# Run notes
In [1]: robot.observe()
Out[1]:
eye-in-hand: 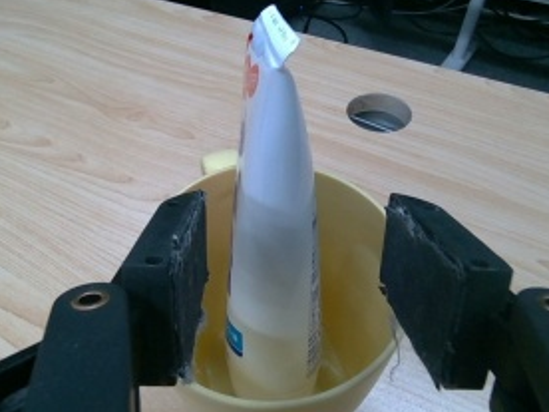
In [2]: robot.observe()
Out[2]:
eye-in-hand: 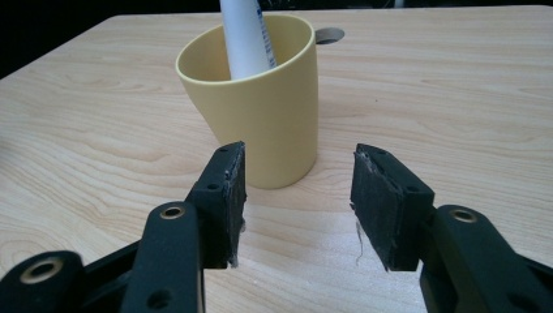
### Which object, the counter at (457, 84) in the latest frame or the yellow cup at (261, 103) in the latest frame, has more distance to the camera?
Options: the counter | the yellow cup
the counter

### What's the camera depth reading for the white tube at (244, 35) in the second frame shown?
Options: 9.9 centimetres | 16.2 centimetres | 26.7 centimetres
16.2 centimetres

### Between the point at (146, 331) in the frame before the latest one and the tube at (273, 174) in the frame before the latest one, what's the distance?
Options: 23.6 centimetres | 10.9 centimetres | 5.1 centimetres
5.1 centimetres

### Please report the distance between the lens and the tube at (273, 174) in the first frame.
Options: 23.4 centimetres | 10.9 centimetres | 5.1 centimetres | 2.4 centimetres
10.9 centimetres

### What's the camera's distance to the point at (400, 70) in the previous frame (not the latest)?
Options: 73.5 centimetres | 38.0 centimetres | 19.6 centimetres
38.0 centimetres

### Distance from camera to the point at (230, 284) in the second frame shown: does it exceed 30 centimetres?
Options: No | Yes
No

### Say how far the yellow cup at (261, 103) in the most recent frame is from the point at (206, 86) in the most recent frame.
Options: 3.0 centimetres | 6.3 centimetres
3.0 centimetres

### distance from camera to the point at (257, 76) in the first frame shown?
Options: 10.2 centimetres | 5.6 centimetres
10.2 centimetres

